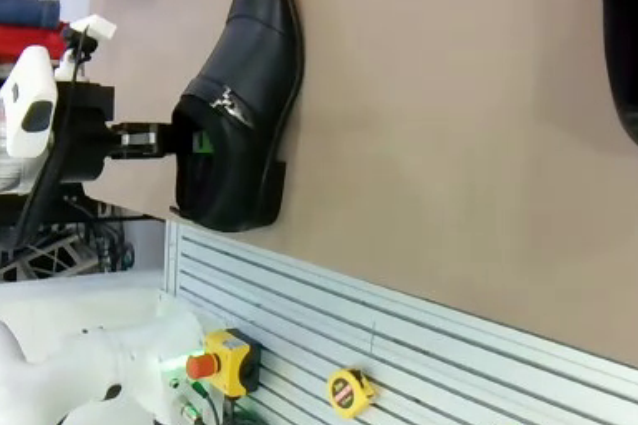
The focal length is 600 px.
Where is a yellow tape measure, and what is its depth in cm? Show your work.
Pixel: (349, 392)
Opposite edges: (331, 373), (367, 409)
Apparent size = sqrt((367 - 331)^2 + (409 - 373)^2) = 51 px
Real size: about 6.5 cm
Distance from the camera = focal length * real size / apparent size = 600 * 6.5 / 51 = 76.5 cm
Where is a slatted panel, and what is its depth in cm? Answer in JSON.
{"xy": [449, 381], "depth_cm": 64.1}
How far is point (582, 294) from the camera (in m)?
0.378
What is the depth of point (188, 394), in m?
0.963
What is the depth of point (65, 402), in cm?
82.7
